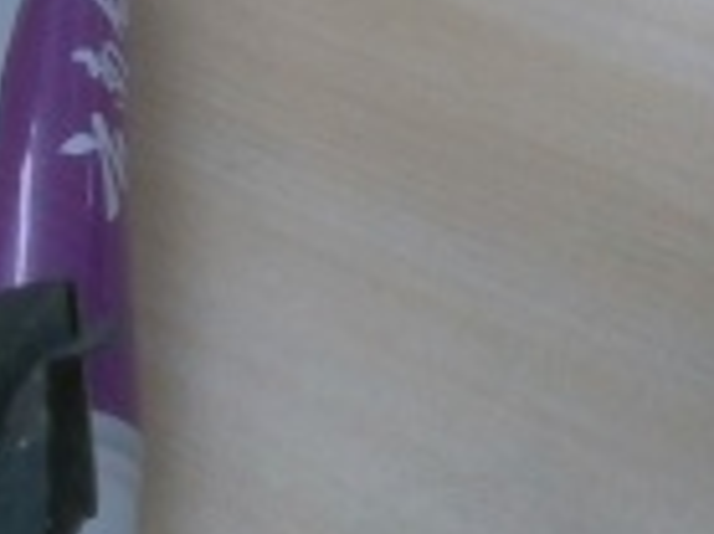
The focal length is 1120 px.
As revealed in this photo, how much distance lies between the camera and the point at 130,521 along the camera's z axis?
13.0cm

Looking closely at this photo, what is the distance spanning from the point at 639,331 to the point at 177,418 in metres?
0.067

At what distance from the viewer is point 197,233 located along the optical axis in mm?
172

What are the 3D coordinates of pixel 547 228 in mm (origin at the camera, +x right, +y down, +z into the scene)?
(29, -6, 171)

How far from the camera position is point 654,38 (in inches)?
7.53

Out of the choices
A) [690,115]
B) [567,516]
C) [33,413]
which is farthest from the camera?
[690,115]

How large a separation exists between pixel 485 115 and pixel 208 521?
3.12 inches

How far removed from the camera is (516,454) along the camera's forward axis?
152 mm

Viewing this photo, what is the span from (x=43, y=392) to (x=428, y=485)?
7.5 cm

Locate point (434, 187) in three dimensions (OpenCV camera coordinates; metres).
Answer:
(0.012, -0.013, 0.176)

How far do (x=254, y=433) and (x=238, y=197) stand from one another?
40mm

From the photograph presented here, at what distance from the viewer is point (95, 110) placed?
0.145 metres

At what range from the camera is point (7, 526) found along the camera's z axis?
0.079m

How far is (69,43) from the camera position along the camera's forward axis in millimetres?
148

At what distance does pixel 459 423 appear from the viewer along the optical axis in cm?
15.5

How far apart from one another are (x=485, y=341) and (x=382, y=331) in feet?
0.049

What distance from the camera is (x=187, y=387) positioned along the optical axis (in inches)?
6.24

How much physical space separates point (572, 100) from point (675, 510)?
2.79 inches

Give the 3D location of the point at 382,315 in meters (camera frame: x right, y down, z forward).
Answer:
(0.004, 0.007, 0.164)

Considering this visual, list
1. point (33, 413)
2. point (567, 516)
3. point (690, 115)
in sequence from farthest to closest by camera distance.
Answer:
point (690, 115)
point (567, 516)
point (33, 413)

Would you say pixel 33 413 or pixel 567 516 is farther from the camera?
pixel 567 516

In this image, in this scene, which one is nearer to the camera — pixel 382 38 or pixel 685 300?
pixel 685 300
